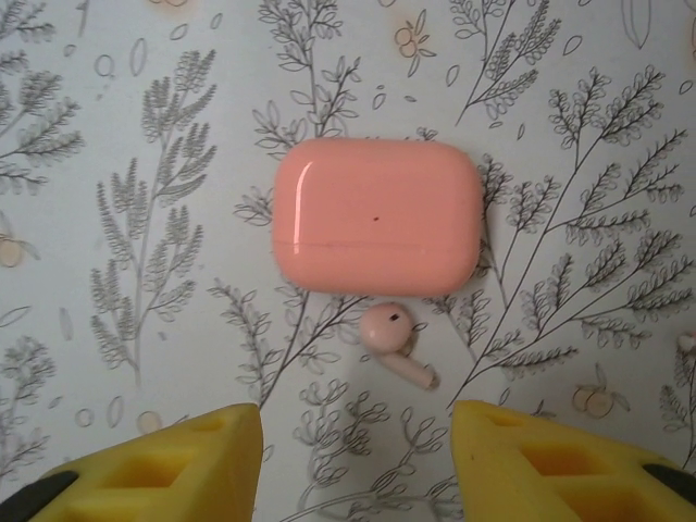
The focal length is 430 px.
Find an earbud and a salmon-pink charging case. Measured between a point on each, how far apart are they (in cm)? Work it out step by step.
Earbud: pixel (385, 323), depth: about 13.0 cm
Salmon-pink charging case: pixel (377, 216), depth: about 11.4 cm
Difference across the image: about 3.1 cm
Depth difference = 13.0 - 11.4 = 1.6 cm
Total distance = sqrt(difference across the image^2 + depth difference^2) = sqrt(3.1^2 + 1.6^2) = 3.5 cm
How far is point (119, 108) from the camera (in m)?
0.133
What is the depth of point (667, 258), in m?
0.134
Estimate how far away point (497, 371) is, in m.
0.139
